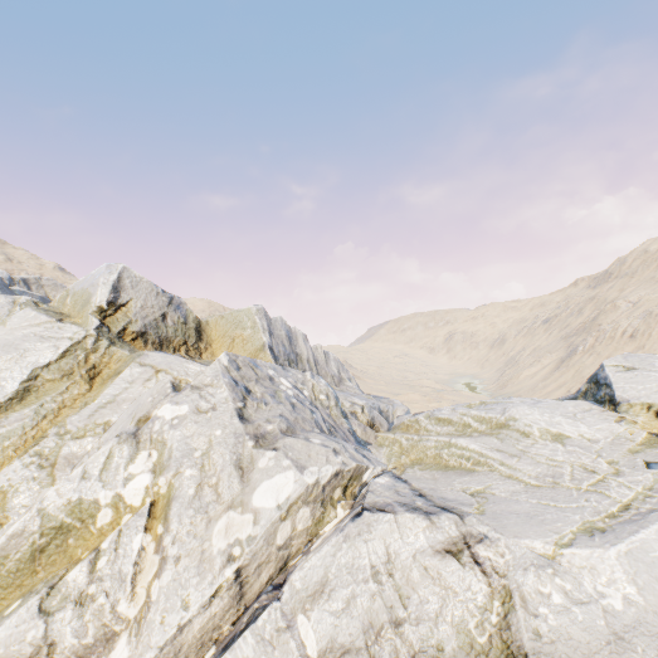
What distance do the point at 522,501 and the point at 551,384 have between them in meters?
66.4

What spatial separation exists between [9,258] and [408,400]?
81420 millimetres

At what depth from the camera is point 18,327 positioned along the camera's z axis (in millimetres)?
14917

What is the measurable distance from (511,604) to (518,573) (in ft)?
1.16

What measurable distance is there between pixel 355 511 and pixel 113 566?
373 cm

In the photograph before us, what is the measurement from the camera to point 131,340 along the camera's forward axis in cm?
1662

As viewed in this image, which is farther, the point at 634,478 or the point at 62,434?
the point at 62,434

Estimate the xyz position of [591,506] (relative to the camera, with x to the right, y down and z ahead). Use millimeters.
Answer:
(5402, 3637, 8257)

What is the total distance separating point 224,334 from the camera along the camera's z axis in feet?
65.4

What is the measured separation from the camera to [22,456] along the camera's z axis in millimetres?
11987

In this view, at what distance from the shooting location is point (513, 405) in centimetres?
1337

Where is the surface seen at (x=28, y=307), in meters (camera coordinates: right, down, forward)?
(-12.44, -0.90, 17.06)

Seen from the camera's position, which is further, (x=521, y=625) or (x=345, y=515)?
(x=345, y=515)

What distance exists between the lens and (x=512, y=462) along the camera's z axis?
10960 millimetres

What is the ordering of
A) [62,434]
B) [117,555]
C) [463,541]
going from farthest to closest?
[62,434] → [117,555] → [463,541]

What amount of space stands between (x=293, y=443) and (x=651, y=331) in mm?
73110

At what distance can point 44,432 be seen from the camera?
13.0 m

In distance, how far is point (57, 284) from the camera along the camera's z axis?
104ft

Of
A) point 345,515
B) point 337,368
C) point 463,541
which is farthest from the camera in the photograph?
point 337,368

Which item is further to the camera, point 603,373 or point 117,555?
point 603,373

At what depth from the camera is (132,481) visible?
7480 mm

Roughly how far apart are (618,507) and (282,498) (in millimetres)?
6869

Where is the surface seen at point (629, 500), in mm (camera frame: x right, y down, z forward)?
(6217, 3532, 8282)
